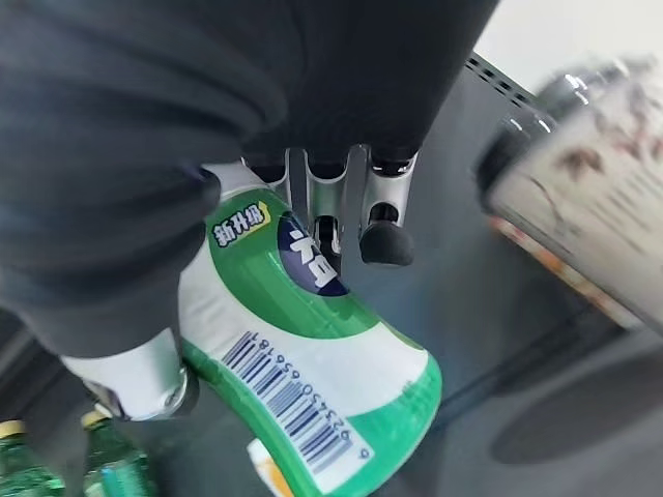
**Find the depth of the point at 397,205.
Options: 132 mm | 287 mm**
132 mm

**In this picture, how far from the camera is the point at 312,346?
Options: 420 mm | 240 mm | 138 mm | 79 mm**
79 mm

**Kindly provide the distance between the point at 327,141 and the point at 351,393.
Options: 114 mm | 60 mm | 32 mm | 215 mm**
60 mm

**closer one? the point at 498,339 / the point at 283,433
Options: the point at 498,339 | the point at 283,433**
the point at 283,433

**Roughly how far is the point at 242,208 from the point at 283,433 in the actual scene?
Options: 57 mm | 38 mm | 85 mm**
57 mm

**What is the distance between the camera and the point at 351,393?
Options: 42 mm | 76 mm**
76 mm

